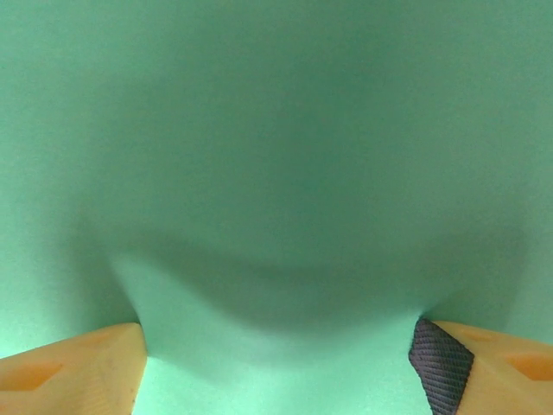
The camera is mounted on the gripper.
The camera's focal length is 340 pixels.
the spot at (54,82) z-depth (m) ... 0.07
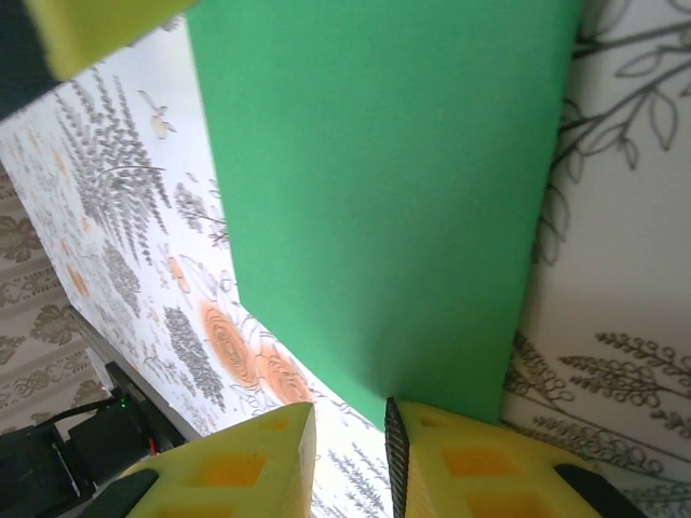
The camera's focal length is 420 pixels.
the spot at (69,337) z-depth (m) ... 0.66
